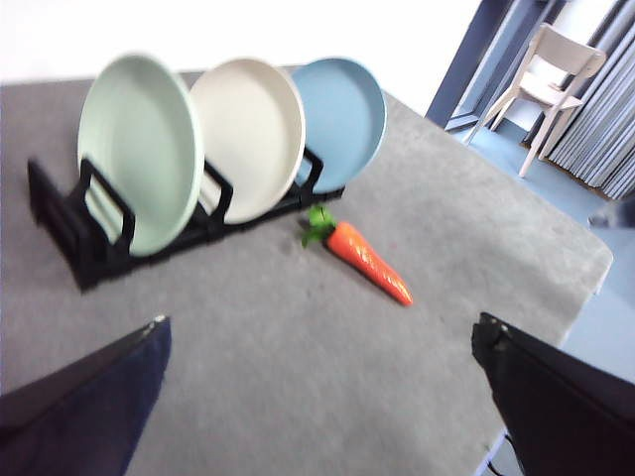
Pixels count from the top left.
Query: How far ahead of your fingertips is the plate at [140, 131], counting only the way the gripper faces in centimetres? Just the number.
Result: 38.5
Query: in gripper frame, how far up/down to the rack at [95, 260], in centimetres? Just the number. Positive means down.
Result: 10.8
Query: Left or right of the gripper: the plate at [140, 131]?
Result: left
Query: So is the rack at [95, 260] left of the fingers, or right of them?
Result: left
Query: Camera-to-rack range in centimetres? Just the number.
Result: 45.4
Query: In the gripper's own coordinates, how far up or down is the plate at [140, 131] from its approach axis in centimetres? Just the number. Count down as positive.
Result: -0.9
